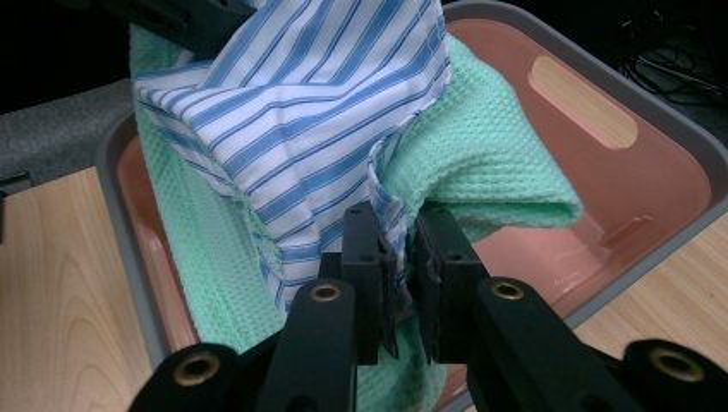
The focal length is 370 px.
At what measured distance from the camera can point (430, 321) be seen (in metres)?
0.079

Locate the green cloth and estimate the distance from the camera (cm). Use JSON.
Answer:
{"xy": [479, 155], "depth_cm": 9.4}

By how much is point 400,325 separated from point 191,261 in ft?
0.343

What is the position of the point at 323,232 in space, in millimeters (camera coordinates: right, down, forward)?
(-12, 8, 109)

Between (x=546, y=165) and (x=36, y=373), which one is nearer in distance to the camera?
(x=546, y=165)

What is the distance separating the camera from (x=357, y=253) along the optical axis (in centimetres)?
7.7

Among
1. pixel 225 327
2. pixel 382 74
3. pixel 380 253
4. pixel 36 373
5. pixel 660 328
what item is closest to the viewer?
pixel 380 253

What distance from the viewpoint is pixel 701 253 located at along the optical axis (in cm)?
25.8

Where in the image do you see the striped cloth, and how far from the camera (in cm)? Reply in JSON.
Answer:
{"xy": [301, 110], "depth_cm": 10.7}

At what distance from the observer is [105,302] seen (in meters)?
0.223

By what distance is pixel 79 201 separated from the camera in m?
0.263

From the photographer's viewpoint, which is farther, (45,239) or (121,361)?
(45,239)

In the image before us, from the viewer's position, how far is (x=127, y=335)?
0.700 ft

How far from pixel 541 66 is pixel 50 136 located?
128.5 cm

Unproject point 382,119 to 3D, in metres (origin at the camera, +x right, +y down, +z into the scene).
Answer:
(0.005, -0.025, 0.106)

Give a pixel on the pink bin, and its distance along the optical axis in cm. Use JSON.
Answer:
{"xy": [679, 136], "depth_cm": 19.9}

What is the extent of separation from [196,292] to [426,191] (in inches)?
4.40

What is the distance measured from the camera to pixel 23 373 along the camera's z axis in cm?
20.1

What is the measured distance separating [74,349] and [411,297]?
0.218 m

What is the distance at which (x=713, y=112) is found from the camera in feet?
4.453
